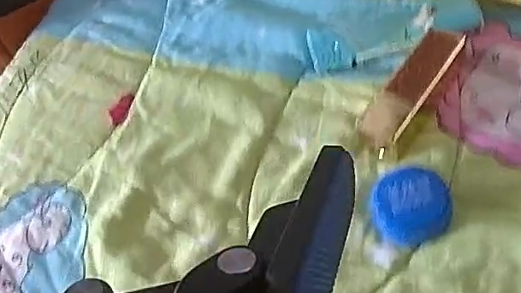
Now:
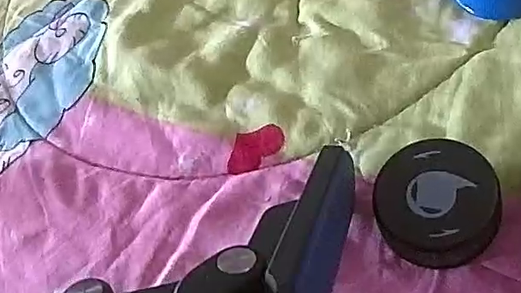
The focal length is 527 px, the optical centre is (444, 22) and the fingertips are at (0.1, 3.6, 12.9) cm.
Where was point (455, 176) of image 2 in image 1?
out of view
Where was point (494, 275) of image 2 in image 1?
out of view
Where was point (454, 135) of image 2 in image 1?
out of view
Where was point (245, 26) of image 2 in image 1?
[205, 240]
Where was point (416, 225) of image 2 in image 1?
out of view
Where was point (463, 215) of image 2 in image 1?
out of view
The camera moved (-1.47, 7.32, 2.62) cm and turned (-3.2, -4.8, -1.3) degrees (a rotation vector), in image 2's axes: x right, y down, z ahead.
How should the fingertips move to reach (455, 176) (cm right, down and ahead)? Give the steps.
Same point in image 1: out of view, so can't triangulate
Estimated depth: about 11.7 cm
Right of the camera = (x - centre x) * depth / focal length = (455 - 444) * 11.7 / 527 = 0.2 cm
Down from the camera = (y - centre y) * depth / focal length = (176 - 22) * 11.7 / 527 = 3.4 cm
Offset = (right, down, depth) - fingertips = (0.2, 3.4, 11.7) - (0.1, 3.6, 12.9) = (0.1, -0.2, -1.2) cm
Between the fingers? yes
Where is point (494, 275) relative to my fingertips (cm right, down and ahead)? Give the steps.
Same point in image 1: out of view, so can't triangulate
Estimated depth: about 11.1 cm
Right of the camera: about 1.2 cm
Down from the camera: about 5.8 cm
Offset = (right, down, depth) - fingertips = (1.2, 5.8, 11.1) - (0.1, 3.6, 12.9) = (1.1, 2.2, -1.8) cm
Between the fingers? maybe
